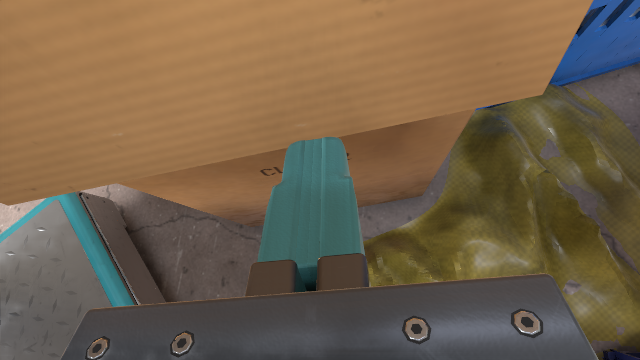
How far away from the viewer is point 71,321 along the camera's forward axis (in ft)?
1.497

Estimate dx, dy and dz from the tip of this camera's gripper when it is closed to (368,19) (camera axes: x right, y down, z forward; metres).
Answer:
(0.015, -0.054, -0.015)

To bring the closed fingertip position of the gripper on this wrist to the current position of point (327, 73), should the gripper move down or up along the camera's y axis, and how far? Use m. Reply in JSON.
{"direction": "up", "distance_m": 0.041}

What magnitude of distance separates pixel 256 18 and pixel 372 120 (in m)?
0.074

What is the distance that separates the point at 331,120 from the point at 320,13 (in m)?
0.055

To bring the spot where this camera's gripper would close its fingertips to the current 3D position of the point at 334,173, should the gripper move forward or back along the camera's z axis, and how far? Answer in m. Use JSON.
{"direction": "back", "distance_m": 0.029}

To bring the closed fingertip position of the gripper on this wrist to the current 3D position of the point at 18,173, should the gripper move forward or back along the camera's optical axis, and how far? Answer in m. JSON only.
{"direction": "forward", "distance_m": 0.038}

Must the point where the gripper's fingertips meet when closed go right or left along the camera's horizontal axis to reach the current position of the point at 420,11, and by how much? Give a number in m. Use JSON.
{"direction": "right", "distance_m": 0.033}

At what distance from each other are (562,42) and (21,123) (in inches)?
8.70

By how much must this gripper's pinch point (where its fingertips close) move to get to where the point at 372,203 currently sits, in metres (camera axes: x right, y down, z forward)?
(0.084, 0.039, 0.424)

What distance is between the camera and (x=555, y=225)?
497mm

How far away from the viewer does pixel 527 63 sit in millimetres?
142

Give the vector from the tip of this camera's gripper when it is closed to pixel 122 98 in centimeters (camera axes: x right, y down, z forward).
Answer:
(-7.9, -3.1, 0.3)

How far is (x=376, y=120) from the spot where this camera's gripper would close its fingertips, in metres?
0.050

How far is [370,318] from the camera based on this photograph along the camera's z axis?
61 mm

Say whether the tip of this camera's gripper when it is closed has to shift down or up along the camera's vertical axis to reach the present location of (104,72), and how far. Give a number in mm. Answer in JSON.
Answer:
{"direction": "up", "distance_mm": 38}

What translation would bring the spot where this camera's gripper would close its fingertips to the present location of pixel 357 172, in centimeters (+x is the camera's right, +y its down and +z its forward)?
(3.9, -0.7, 23.6)

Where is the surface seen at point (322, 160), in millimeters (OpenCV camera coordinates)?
(1, -6, 108)

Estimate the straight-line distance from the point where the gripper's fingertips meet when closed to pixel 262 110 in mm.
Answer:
44

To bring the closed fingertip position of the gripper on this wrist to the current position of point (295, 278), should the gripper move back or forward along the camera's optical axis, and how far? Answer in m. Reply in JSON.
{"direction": "back", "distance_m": 0.053}
